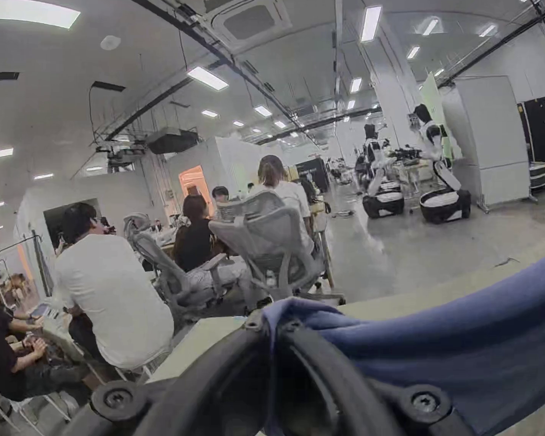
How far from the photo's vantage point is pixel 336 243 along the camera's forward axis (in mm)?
3005

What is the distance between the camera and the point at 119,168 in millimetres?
6135

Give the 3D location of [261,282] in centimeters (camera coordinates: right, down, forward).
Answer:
(-6.7, 38.8, 127.6)

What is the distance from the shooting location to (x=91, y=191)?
16.952 ft

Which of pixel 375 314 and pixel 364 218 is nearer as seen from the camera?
pixel 375 314

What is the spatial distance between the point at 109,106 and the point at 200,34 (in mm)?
4689

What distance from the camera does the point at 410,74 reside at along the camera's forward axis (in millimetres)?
4020

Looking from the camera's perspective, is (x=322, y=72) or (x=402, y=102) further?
(x=322, y=72)

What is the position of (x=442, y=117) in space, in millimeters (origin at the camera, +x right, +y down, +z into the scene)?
(2641, -1562, 2452)

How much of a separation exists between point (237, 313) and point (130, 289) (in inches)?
43.70

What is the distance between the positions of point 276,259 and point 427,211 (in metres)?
2.358

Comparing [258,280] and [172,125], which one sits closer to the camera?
[258,280]

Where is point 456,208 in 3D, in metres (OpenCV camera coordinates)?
(2.296, -0.122, 2.081)

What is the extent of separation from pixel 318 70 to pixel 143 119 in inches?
236.90

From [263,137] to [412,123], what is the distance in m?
5.292

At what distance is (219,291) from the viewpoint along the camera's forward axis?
153.2 centimetres

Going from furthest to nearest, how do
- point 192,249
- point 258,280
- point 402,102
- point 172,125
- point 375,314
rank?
point 172,125 > point 402,102 > point 192,249 > point 258,280 > point 375,314

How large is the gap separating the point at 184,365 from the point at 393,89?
6391 mm

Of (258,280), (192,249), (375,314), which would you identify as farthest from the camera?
(192,249)

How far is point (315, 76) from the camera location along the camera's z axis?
6456 mm

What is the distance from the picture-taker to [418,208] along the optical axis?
304.6cm

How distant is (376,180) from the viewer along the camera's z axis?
10.843 ft

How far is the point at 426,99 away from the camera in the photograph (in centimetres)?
280.9
